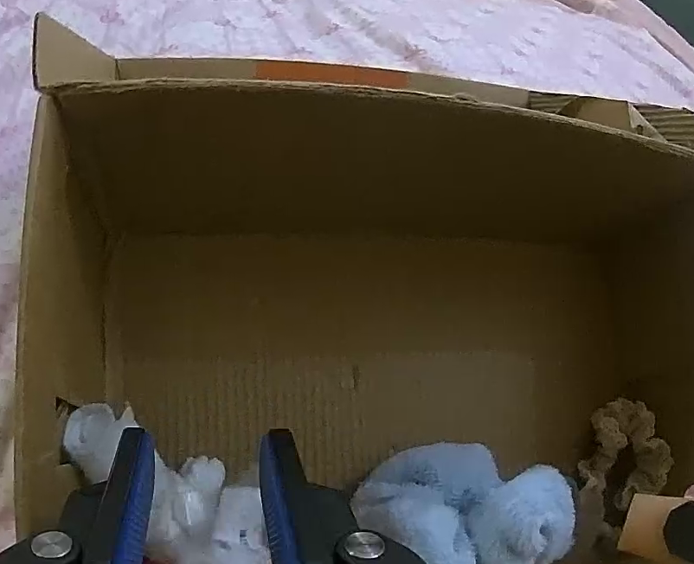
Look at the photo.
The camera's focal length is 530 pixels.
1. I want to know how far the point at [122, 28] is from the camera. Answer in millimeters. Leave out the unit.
443
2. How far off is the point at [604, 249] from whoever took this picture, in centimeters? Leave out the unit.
29.0
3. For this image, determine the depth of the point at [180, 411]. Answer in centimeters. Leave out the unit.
20.4
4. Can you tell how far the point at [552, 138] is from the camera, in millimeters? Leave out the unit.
180
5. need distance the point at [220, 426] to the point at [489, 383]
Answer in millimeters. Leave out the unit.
127
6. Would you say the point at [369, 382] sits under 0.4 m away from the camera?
Yes.
